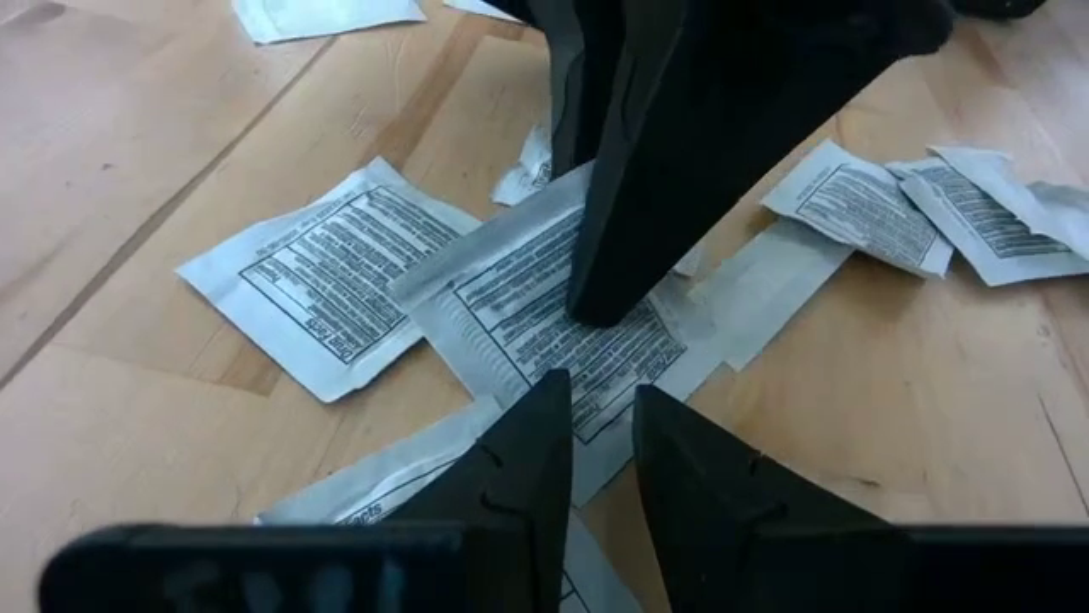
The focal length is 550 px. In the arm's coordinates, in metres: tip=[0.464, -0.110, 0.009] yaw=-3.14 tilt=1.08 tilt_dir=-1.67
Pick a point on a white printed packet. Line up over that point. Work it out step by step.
White printed packet: pixel (543, 315)
Spot straight below the gripper: (600, 407)
Gap right in the image: about -0.012 m
Gap up in the image: about 0.020 m
Image right, in the arm's axes = (cos(yaw), sin(yaw)) = (cos(-3.14), sin(-3.14)) = (-1.000, -0.002)
Image up, in the arm's axes = (-sin(yaw), cos(yaw)) = (0.002, -1.000)
Move = gap right * image right + gap up * image up = -0.012 * (-1.000, -0.002) + 0.020 * (0.002, -1.000) = (0.012, -0.020) m
Goal = tip + move = (0.464, -0.110) + (0.012, -0.020) = (0.476, -0.130) m
Length of the move = sqrt(0.012^2 + (-0.020)^2) = 0.023 m
Already lined up (within 0.02 m)? 0.023 >= 0.02, so no
